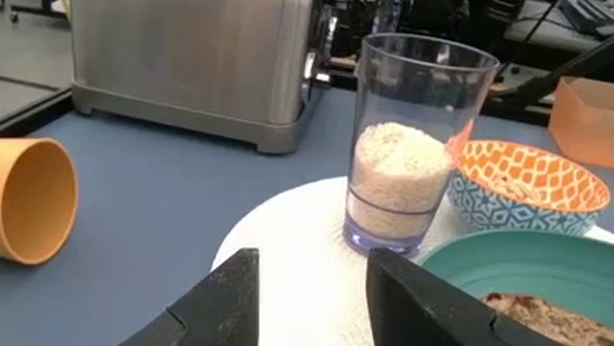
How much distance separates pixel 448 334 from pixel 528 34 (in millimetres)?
996

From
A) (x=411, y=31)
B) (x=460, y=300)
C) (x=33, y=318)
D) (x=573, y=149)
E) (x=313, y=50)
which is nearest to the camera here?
(x=460, y=300)

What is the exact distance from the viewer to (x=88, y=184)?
41.5 centimetres

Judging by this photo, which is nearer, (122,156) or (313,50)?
(122,156)

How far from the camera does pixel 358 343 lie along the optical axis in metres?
0.298

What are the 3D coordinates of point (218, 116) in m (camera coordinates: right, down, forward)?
(-0.090, -0.056, 0.502)

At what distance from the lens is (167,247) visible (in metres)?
0.353

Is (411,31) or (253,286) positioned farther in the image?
(411,31)

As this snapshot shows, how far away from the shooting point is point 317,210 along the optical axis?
1.387 feet

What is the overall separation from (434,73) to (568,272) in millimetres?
186

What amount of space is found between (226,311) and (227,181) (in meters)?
0.382

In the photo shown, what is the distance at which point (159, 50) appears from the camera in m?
0.485

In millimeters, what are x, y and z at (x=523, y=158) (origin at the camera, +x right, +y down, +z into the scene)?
(195, -13, 468)

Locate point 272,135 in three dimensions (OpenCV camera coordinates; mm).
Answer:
(-35, -37, 499)

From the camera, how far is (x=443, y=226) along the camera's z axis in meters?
0.427

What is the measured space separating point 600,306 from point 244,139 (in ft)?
1.082

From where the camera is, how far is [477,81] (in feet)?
1.054

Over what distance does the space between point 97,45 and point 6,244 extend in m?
0.268

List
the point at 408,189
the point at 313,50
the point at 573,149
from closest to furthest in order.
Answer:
1. the point at 408,189
2. the point at 313,50
3. the point at 573,149

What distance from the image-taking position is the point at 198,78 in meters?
0.491

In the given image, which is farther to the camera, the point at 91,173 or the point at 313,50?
the point at 313,50

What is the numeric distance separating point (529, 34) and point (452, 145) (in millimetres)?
709

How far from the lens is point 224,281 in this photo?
8.7 cm
